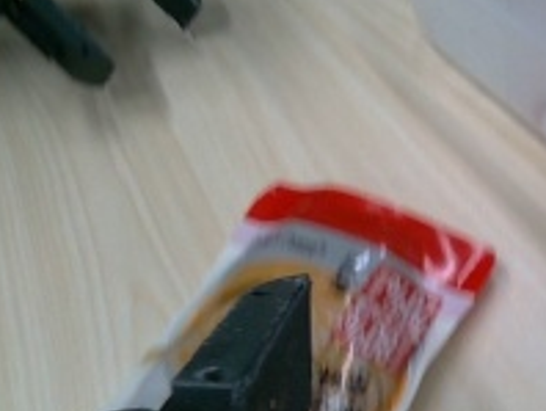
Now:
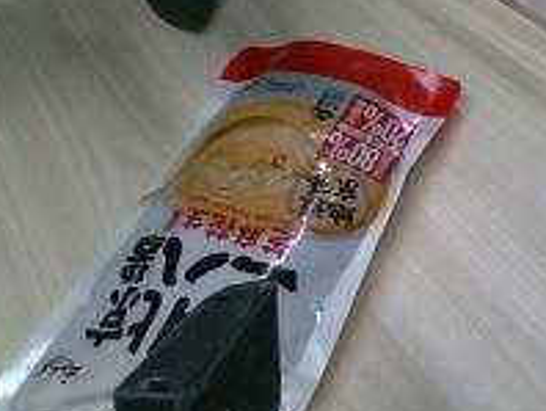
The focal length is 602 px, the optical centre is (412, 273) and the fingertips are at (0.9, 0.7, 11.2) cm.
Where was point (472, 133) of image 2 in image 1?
[505, 313]
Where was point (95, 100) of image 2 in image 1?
[120, 223]
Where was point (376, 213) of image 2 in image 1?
out of view
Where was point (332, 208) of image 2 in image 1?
out of view
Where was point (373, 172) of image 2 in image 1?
[388, 365]
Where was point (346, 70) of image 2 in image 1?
[373, 226]
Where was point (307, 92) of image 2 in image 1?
[329, 254]
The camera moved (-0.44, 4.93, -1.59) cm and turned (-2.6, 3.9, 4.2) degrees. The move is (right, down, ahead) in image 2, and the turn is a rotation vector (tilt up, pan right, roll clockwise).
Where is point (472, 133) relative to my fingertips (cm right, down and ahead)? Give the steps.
Same point in image 1: (505, 313)
Lens distortion: small
Corrected for the turn = (505, 313) rotated by (2.6, -3.9, -4.2) degrees = (465, 280)
Disparity in y = 280 - 133 = 147 px
Pixels from centre = 280 - 273 = 7 px
Depth = (focal length · move down - pixels from centre · move ahead) / disparity = (602 · 4.93 - 7 · (-1.59)) / 147 = (2967.86 - (-11.13)) / 147 = 2978.99 / 147 = 20.3 cm
Right of the camera = (x - centre x) · depth / focal length = (472 - 412) · 20.3 / 602 = 2.0 cm
Down from the camera = (y - centre y) · depth / focal length = (133 - 273) · 20.3 / 602 = -4.7 cm
Offset = (right, down, depth) - fingertips = (2.0, -4.7, 20.3) - (0.9, 0.7, 11.2) = (1.1, -5.4, 9.1) cm
Would the fingertips close on that exact spot? no
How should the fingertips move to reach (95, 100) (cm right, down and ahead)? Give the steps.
Same point in image 1: (120, 223)
Lens distortion: small
Corrected for the turn = (120, 223) rotated by (2.6, -3.9, -4.2) degrees = (62, 217)
Disparity in y = 217 - 100 = 117 px
Pixels from centre = 217 - 273 = -56 px
Depth = (focal length · move down - pixels from centre · move ahead) / disparity = (602 · 4.93 - (-56) · (-1.59)) / 117 = (2967.86 - 89.04) / 117 = 2878.82 / 117 = 24.6 cm
Right of the camera = (x - centre x) · depth / focal length = (95 - 412) · 24.6 / 602 = -13.0 cm
Down from the camera = (y - centre y) · depth / focal length = (100 - 273) · 24.6 / 602 = -7.1 cm
Offset = (right, down, depth) - fingertips = (-13.0, -7.1, 24.6) - (0.9, 0.7, 11.2) = (-13.9, -7.8, 13.4) cm
Would the fingertips close on that exact spot? no
